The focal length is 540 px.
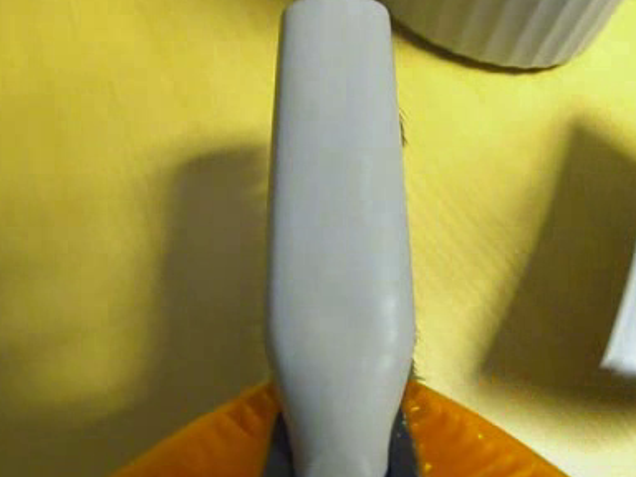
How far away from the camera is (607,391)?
221 mm

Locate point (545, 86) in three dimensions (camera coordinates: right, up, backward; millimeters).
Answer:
(141, 102, -292)

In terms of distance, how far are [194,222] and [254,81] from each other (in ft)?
0.313

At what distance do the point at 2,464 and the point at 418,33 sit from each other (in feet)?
1.121

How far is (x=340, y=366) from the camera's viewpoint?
11.3cm

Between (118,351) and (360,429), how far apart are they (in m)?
0.141

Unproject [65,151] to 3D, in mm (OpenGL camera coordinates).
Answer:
(-128, 45, -244)

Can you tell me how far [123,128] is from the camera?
25.3cm

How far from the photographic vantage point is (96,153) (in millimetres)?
246

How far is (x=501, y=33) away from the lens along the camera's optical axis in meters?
0.256

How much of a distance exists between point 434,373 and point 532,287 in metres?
0.068

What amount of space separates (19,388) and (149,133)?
15.6 cm

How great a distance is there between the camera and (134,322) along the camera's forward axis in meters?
0.220

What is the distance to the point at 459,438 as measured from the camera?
11.6cm

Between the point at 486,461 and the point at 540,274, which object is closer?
the point at 486,461

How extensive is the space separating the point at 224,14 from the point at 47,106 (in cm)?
12.4

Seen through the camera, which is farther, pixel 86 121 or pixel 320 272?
pixel 86 121

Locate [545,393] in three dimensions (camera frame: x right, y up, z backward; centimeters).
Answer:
(10.2, -8.5, -22.1)

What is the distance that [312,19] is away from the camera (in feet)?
0.443

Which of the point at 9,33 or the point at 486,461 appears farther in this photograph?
the point at 9,33

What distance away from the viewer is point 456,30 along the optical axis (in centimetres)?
26.6
